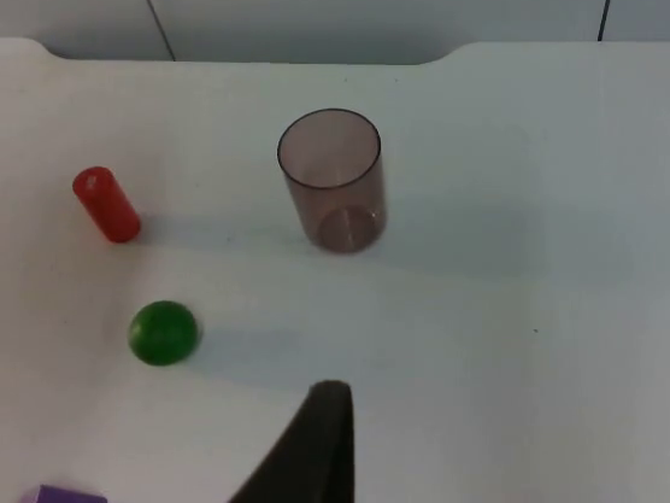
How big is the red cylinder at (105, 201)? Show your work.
True span: about 6.6 cm
Edge pixels: (84, 170), (131, 238)
Apparent span = sqrt((131 - 84)^2 + (238 - 170)^2) = 83 px
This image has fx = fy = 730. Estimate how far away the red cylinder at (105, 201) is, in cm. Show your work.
Distance = focal length * true span / apparent span = 730 * 6.6 / 83 = 58.0 cm
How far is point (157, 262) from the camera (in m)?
0.57
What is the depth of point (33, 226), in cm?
59.8
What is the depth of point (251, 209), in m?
0.59
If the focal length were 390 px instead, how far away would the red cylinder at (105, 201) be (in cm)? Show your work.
Distance = focal length * true span / apparent span = 390 * 6.6 / 83 = 31.0 cm
